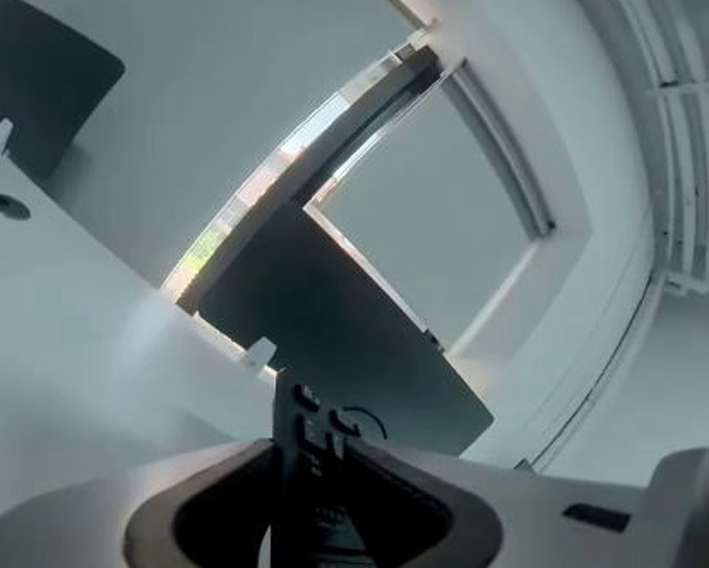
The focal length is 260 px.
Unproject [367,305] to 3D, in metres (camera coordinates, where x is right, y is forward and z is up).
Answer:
(0.022, 0.443, -0.036)

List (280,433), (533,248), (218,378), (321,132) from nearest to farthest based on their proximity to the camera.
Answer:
1. (280,433)
2. (218,378)
3. (321,132)
4. (533,248)

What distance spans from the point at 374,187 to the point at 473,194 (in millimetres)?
351

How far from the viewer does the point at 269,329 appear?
0.397 m

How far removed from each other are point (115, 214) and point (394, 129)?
2.357ft

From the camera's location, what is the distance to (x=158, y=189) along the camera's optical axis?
1.458 feet

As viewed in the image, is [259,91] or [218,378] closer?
[218,378]

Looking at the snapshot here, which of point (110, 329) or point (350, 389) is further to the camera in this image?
point (350, 389)

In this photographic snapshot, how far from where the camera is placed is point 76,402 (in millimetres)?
108

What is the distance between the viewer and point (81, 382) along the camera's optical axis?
12.4 cm

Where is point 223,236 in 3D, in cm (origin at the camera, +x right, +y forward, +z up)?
(-32.4, 59.6, 12.6)

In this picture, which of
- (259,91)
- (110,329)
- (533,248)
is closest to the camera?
(110,329)

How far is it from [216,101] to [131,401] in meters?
0.594

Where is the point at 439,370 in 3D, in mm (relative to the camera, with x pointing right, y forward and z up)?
(184, 529, -180)

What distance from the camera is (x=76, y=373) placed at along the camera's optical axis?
12.5 centimetres

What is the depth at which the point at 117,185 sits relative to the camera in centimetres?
40.4

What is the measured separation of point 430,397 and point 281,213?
0.484m

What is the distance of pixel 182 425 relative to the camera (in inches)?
7.16

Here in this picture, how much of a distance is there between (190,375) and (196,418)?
67mm

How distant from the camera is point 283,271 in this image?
38.6 centimetres

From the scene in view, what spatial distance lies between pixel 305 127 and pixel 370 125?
7.30 inches

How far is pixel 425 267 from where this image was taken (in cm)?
78.8

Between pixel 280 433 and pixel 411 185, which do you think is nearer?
pixel 280 433
